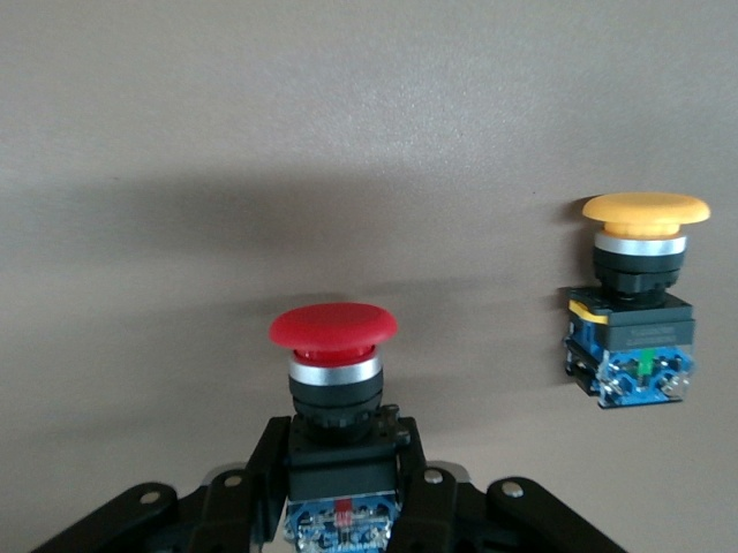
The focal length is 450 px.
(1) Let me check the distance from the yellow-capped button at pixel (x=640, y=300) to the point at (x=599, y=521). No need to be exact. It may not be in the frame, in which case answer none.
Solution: 12 cm
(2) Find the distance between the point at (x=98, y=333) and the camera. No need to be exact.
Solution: 17 cm
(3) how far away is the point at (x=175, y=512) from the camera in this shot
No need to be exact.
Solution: 11 cm
